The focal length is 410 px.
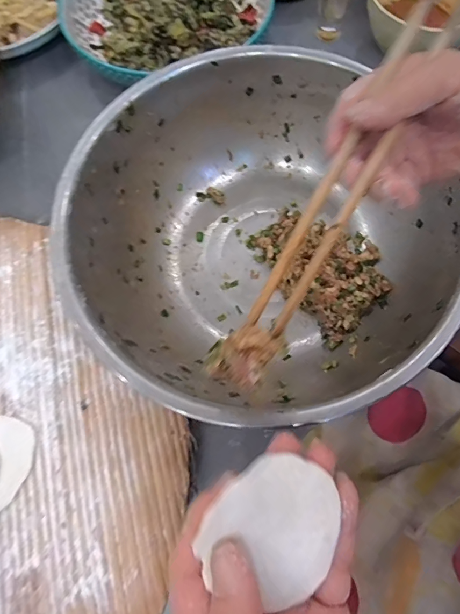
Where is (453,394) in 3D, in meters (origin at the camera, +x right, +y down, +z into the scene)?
(0.278, 0.106, 0.494)

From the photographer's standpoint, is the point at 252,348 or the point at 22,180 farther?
the point at 22,180

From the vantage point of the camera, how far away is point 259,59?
0.295 meters

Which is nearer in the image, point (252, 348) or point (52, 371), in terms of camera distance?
point (252, 348)

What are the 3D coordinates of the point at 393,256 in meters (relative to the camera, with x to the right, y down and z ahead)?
(0.136, -0.043, 0.319)

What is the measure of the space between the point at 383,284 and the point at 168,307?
17.2cm

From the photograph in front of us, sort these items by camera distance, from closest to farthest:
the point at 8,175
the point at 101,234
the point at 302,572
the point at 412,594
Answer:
the point at 302,572 < the point at 101,234 < the point at 412,594 < the point at 8,175

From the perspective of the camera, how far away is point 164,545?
28.8cm

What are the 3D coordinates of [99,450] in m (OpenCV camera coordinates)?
(-0.086, 0.095, 0.307)

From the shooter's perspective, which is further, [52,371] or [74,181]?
[52,371]

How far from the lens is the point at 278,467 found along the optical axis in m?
0.183

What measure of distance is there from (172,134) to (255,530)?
0.284m

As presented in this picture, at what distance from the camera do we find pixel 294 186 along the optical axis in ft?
1.194

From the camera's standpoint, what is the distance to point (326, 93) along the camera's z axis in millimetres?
306

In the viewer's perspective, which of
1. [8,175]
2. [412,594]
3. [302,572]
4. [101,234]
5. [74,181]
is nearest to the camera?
[302,572]

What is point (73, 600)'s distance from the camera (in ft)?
0.933

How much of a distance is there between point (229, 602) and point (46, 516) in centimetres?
17.6

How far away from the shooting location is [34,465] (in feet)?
1.006

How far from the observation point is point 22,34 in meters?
0.421

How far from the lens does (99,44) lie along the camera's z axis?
41.3 cm

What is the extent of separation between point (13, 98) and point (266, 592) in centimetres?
46.9

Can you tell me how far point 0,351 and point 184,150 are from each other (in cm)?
21.1

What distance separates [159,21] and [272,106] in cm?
16.7
